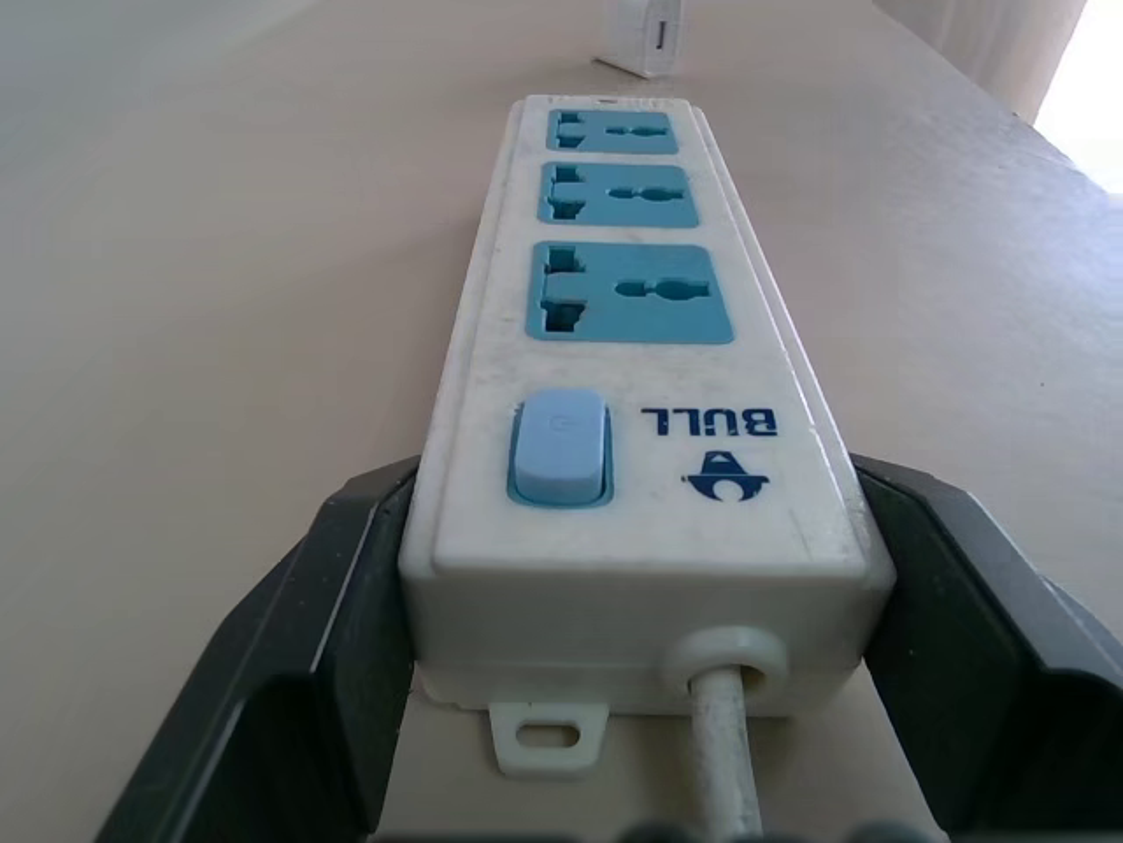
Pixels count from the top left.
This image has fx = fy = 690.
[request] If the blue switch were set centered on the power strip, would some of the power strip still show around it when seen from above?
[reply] yes
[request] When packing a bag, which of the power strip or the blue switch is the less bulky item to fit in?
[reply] the blue switch
